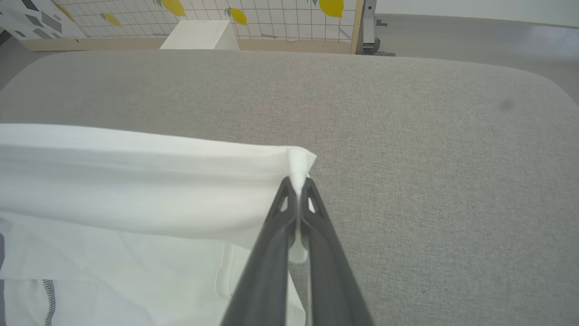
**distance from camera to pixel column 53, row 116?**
Roughly 338 millimeters.

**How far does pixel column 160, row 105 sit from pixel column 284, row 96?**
Roughly 182 millimeters.

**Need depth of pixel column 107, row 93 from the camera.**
Roughly 349 millimeters.

